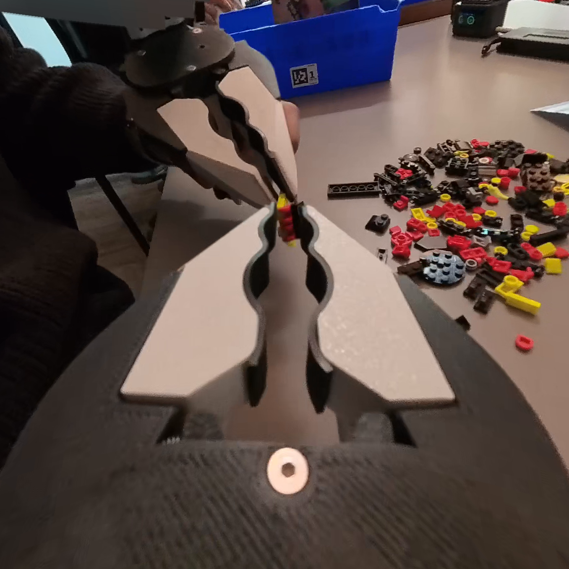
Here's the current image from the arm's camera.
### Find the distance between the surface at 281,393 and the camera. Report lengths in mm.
203

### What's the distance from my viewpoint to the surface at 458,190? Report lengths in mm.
277

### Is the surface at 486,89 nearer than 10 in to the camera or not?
nope

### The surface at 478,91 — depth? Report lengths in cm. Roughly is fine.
40

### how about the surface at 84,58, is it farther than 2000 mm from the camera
nope

